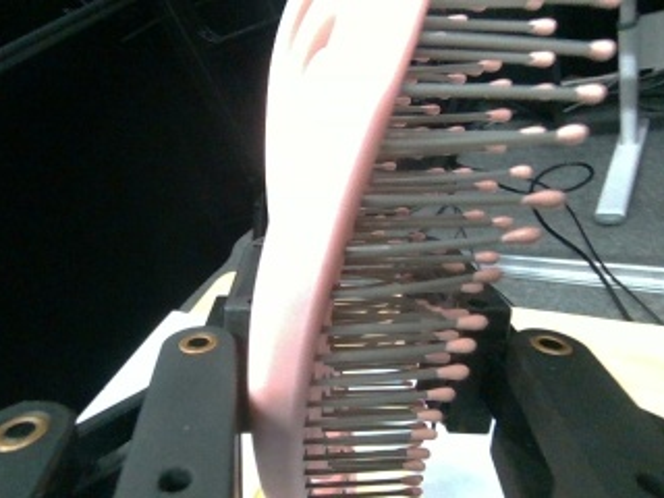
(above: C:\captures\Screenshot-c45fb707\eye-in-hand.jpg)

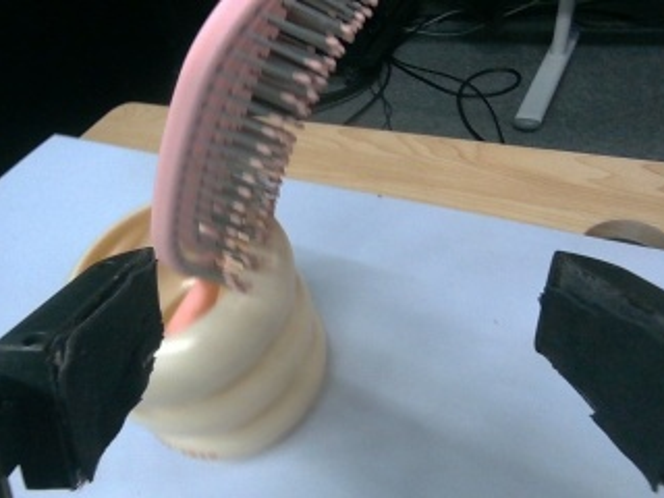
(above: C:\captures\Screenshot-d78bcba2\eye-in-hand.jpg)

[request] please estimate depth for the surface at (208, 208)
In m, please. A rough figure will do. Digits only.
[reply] 0.13
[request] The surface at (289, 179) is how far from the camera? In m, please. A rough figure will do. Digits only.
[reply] 0.35
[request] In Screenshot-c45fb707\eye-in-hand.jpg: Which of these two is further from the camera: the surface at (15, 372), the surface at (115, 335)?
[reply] surface at (115, 335)
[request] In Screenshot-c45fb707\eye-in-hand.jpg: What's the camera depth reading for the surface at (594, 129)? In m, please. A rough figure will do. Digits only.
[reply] 1.60
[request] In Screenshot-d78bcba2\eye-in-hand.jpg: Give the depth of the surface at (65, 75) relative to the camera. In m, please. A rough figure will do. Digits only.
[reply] 1.00
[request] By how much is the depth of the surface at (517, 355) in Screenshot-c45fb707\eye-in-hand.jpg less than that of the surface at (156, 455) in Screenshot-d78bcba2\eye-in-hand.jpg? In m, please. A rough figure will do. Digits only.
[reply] 0.15
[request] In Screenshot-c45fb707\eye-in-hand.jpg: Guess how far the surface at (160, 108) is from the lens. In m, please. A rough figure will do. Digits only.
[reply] 1.22
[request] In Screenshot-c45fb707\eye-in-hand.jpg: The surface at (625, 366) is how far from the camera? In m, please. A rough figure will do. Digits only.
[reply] 0.34
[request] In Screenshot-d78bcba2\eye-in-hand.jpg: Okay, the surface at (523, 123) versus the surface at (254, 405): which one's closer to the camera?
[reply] surface at (254, 405)
